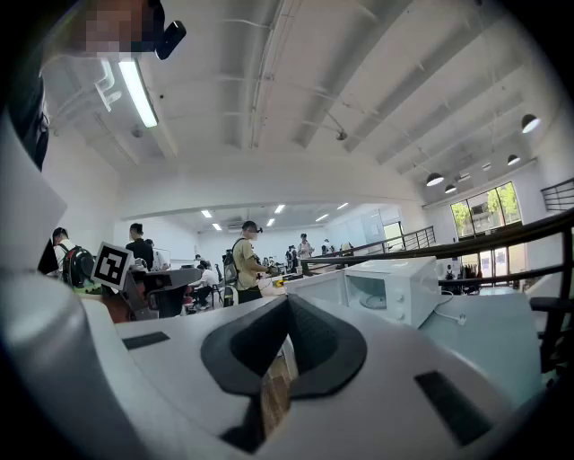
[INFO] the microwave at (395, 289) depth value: 0.41 m
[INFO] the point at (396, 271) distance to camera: 0.45 m
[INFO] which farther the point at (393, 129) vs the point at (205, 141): The point at (393, 129)
